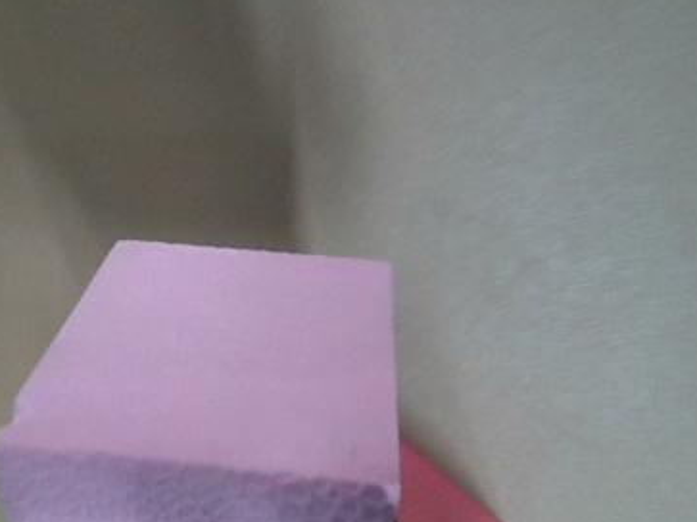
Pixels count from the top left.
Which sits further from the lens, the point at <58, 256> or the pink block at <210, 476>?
The point at <58, 256>.
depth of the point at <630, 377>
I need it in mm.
249 millimetres.
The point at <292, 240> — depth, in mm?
233 millimetres.
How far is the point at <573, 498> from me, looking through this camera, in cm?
26.7 centimetres.
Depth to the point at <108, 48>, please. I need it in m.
0.211 metres.
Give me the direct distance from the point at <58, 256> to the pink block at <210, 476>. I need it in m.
0.152 metres.
